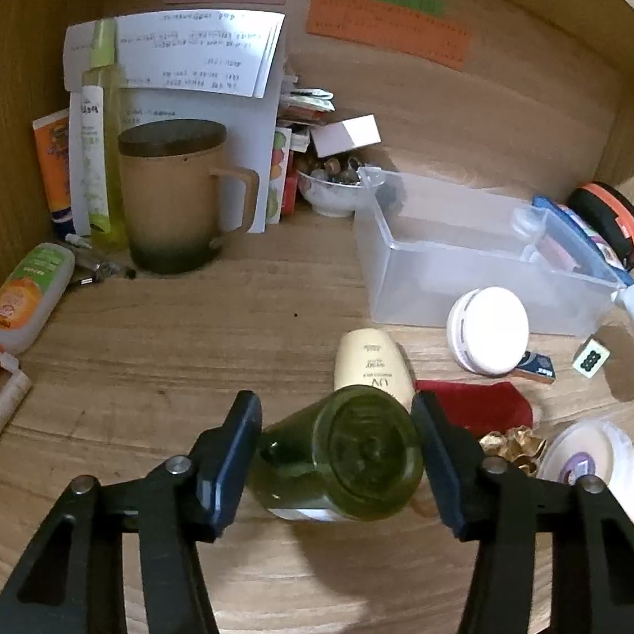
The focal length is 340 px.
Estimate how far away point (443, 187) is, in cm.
33.9
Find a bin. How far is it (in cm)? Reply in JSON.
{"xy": [461, 261], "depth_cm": 22.0}
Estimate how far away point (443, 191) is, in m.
0.344
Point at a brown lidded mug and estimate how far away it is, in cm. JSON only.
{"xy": [175, 195], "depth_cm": 23.1}
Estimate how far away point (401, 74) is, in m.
0.353
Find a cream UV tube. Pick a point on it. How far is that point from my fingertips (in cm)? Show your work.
Where the fingertips would meet: at (336, 400), depth ~ 13.1 cm
Cream UV tube: at (371, 360), depth ~ 19.2 cm
Forward = object depth - fingertip depth = 19.2 - 13.1 = 6.1 cm
Right of the fingertips ~ 2.0 cm
Down from the fingertips ~ -0.6 cm
Distance = sqrt(forward**2 + right**2 + down**2) = sqrt(6.1**2 + 2.0**2 + (-0.6)**2) = 6.4 cm
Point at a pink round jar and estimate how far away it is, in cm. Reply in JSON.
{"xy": [489, 334], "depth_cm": 21.0}
